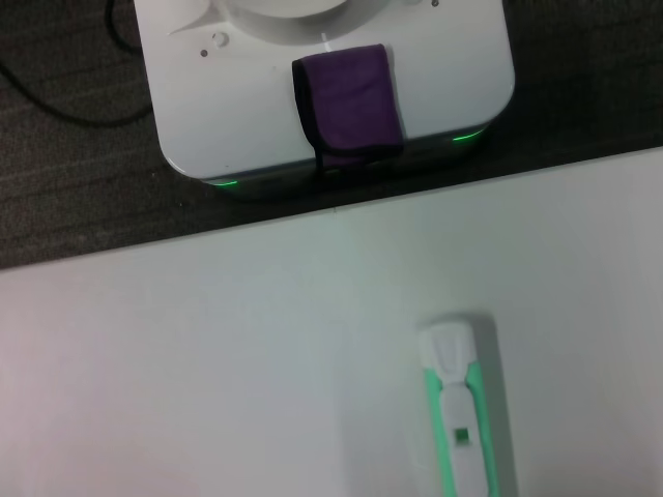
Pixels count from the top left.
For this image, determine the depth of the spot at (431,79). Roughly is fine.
72 cm
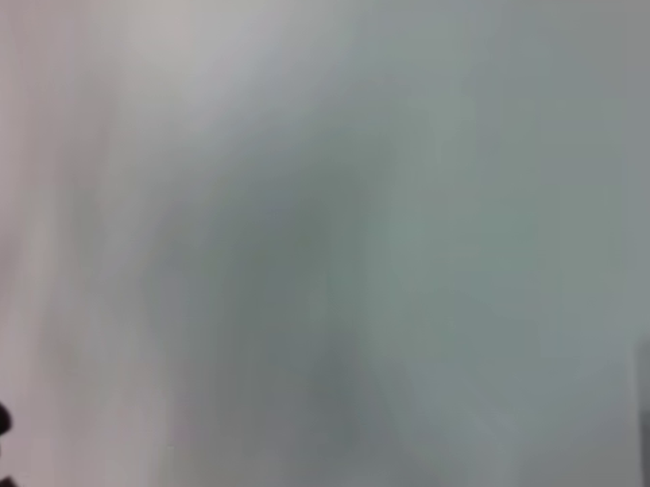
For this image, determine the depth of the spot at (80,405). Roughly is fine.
33 cm
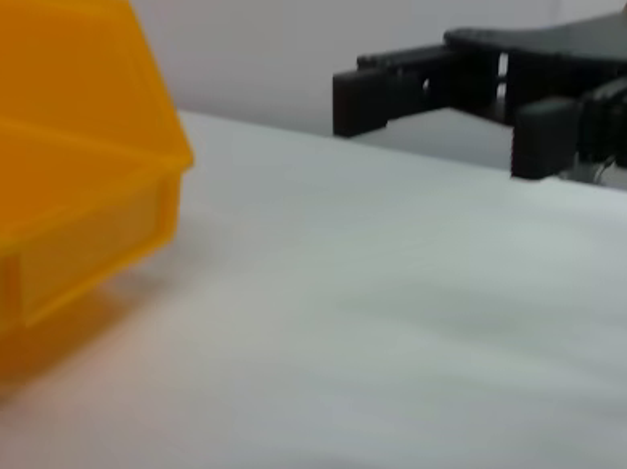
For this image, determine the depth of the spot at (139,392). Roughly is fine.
35 cm
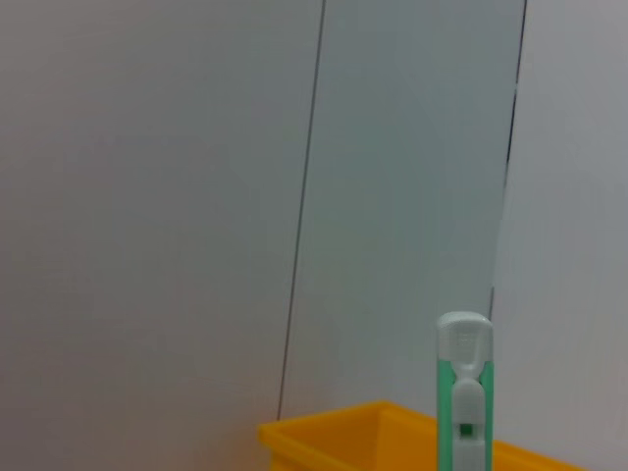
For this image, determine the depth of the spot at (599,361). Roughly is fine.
72 cm
